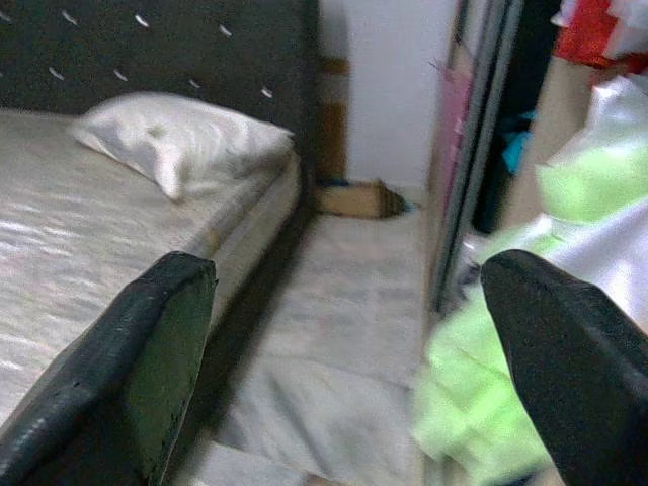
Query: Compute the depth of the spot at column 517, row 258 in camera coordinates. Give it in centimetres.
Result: 9.2 cm.
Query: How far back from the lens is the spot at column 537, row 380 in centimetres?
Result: 8.2 cm.
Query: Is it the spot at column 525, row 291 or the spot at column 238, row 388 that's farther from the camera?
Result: The spot at column 238, row 388.
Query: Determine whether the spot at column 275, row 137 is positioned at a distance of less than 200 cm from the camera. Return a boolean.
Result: True
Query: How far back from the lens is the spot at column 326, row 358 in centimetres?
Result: 106.2 cm.
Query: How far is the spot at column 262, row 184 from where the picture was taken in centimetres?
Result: 113.5 cm.
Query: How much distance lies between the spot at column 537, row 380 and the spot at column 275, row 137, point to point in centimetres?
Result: 107.6 cm.
